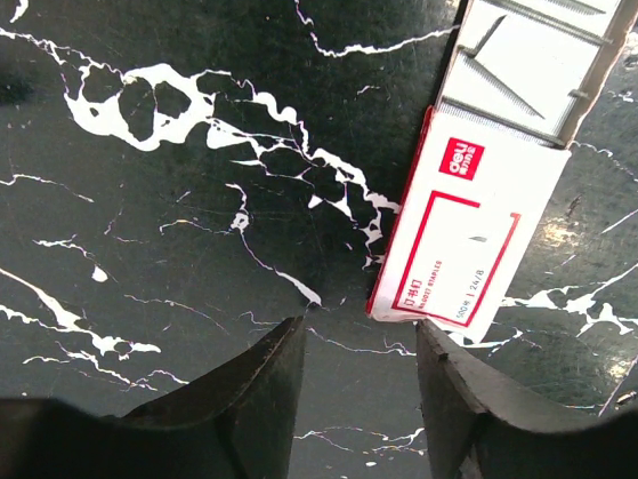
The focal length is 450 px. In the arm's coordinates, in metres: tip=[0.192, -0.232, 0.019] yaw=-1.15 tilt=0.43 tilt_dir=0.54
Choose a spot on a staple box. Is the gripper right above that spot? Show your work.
Staple box: pixel (471, 238)
Spot straight below the gripper: (360, 312)
Offset right in the image ≈ 0.032 m
Offset up in the image ≈ 0.035 m
Image right, in the arm's axes = (cos(yaw), sin(yaw)) = (cos(-1.15), sin(-1.15)) = (0.408, -0.913)
Image up, in the arm's axes = (-sin(yaw), cos(yaw)) = (0.913, 0.408)
Move = offset right × image right + offset up × image up = 0.032 × (0.408, -0.913) + 0.035 × (0.913, 0.408) = (0.045, -0.015) m
Goal = tip + move = (0.192, -0.232) + (0.045, -0.015) = (0.237, -0.247) m
Length of the move = √(0.045² + (-0.015)²) = 0.047 m
Lined up (within 0.02 m)? 0.047 ≥ 0.02, so no
